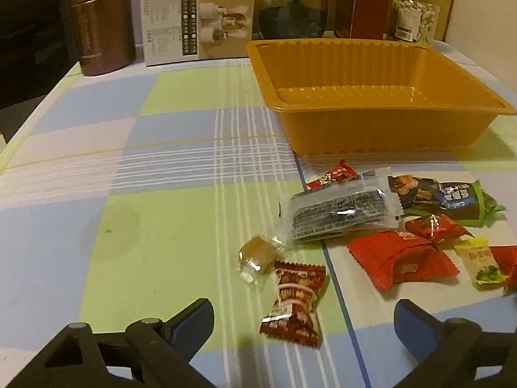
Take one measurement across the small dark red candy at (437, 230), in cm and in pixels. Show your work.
Physical size ~ 2.1 cm
Opposite edges: (434, 214), (440, 242)
Size in pixels = sqrt((440 - 434)**2 + (242 - 214)**2) = 29 px
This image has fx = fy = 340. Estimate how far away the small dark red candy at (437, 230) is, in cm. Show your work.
Distance from the camera = focal length * physical size / size in pixels = 340 * 2.1 / 29 = 24.6 cm
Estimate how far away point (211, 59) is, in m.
0.498
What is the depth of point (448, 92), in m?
0.393
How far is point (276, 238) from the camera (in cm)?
23.8
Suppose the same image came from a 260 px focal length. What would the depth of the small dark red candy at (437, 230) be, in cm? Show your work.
Distance from the camera = focal length * physical size / size in pixels = 260 * 2.1 / 29 = 18.8 cm
